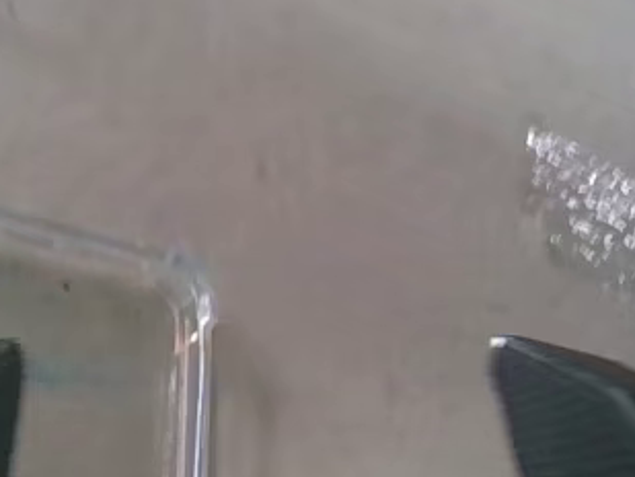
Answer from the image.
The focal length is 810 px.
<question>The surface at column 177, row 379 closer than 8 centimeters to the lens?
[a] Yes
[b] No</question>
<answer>b</answer>
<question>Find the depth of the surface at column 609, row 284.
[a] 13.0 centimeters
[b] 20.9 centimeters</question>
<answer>b</answer>
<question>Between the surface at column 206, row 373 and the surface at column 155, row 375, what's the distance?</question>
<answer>0.9 centimeters</answer>
